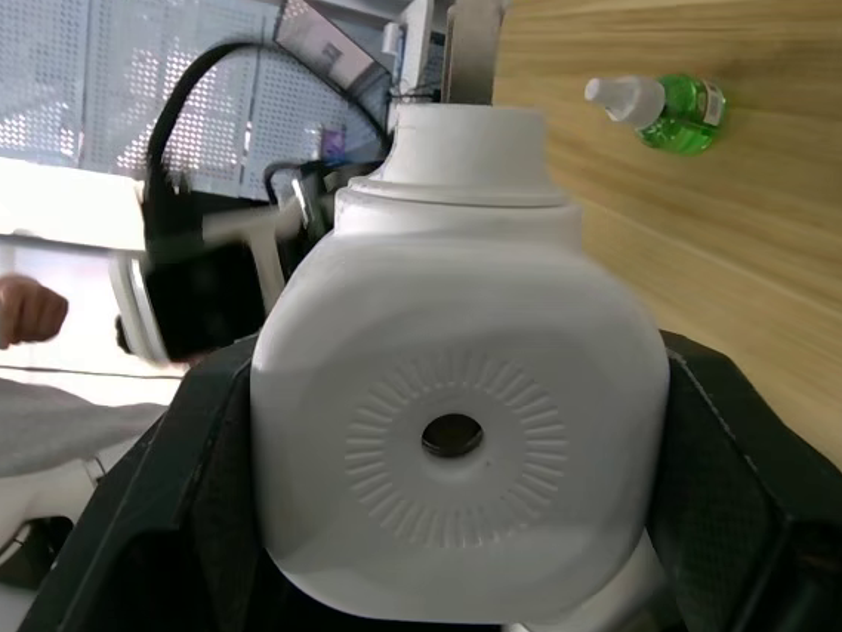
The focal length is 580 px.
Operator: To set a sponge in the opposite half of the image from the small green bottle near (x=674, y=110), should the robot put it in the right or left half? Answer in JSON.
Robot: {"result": "left"}
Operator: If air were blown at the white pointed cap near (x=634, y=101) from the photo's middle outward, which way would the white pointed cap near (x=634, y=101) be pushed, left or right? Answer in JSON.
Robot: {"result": "right"}
